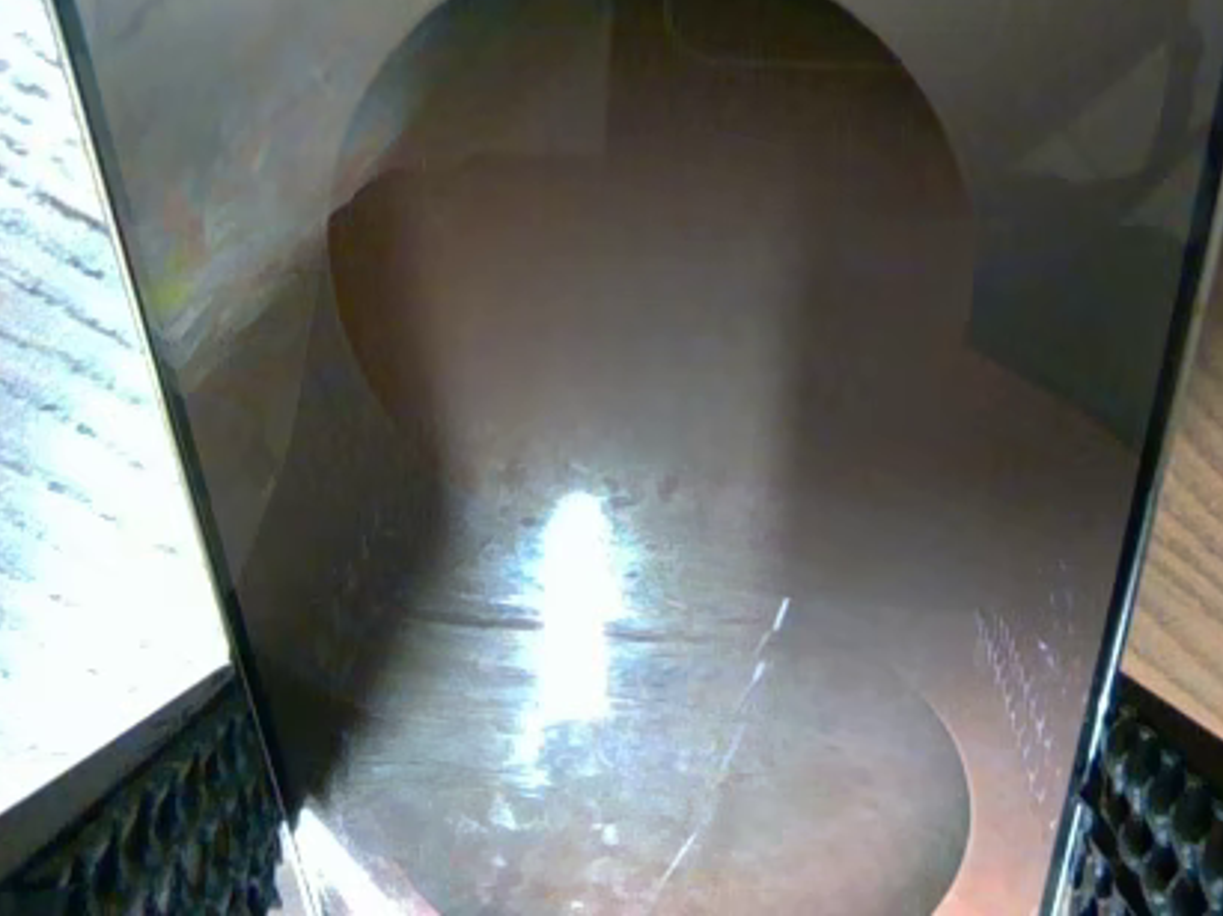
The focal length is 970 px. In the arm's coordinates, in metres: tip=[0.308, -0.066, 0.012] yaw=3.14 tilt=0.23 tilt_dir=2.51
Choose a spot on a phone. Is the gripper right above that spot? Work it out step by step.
Phone: pixel (665, 162)
Spot straight below the gripper: (685, 723)
Offset right in the image ≈ -0.001 m
Offset up in the image ≈ 0.057 m
Image right, in the arm's axes = (cos(yaw), sin(yaw)) = (cos(3.14), sin(3.14)) = (-1.000, 0.002)
Image up, in the arm's axes = (-sin(yaw), cos(yaw)) = (-0.002, -1.000)
Move = offset right * image right + offset up * image up = -0.001 * (-1.000, 0.002) + 0.057 * (-0.002, -1.000) = (0.001, -0.057) m
New position = tip + move = (0.308, -0.066) + (0.001, -0.057) = (0.309, -0.123) m
Distance to move = sqrt(0.001^2 + (-0.057)^2) = 0.057 m
Lined up (within 0.02 m)? 0.057 >= 0.02, so no
